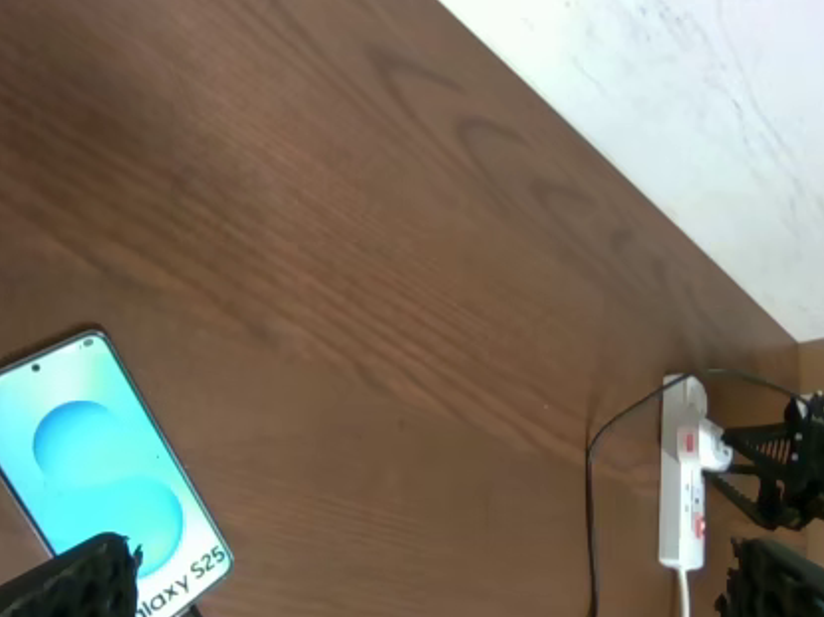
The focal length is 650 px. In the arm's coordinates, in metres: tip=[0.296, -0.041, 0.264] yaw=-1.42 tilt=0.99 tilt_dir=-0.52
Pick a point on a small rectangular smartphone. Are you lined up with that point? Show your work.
Small rectangular smartphone: at (56, 415)
Going straight down, the gripper lands at: (5, 532)
Error right in the picture ≈ 0.011 m
Error up in the picture ≈ 0.053 m
Picture right, in the arm's axes = (cos(yaw), sin(yaw)) = (cos(-1.42), sin(-1.42)) = (0.150, -0.989)
Picture up, in the arm's axes = (-sin(yaw), cos(yaw)) = (0.989, 0.150)
Move = error right · picture right + error up · picture up = 0.011 · (0.150, -0.989) + 0.053 · (0.989, 0.150) = (0.054, -0.003) m
New position = tip + move = (0.296, -0.041) + (0.054, -0.003) = (0.350, -0.044) m
Length of the move = √(0.054² + (-0.003)²) = 0.054 m
Lined up (within 0.02 m)? 0.054 ≥ 0.02, so no
